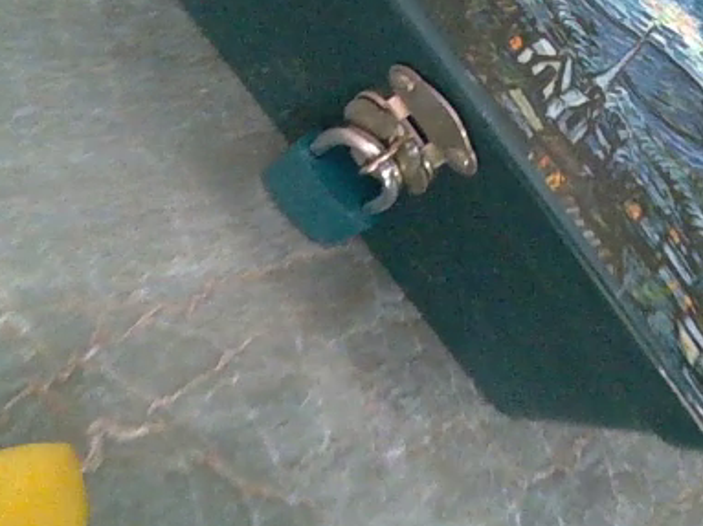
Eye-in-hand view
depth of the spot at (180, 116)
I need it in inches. 6.7 inches
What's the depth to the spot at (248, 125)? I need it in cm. 17.6 centimeters
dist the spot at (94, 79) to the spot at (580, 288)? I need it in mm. 114 millimeters
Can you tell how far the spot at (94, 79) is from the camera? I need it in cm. 16.4 centimeters
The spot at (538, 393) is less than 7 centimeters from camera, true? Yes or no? no
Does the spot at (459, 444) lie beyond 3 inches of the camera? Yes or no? yes
